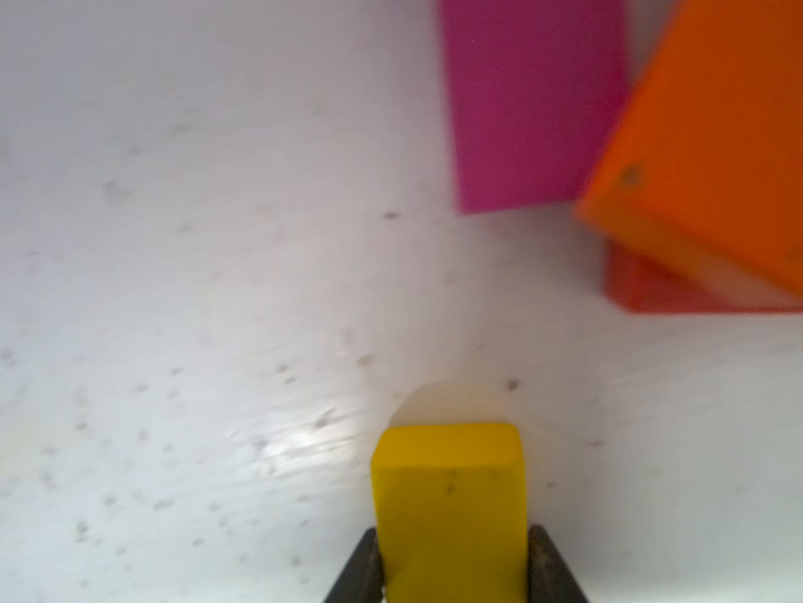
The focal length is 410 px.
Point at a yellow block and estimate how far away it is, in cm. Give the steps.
Pixel: (444, 472)
Edges: (382, 558), (527, 552)
Apparent size = √((527 - 382)² + (558 - 552)²) = 145 px
Physical size ≈ 2.9 cm
Distance from the camera = focal length × physical size / apparent size = 410 × 2.9 / 145 = 8.2 cm
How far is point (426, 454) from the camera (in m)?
0.081
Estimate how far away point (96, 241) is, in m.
0.084
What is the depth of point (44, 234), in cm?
8.4
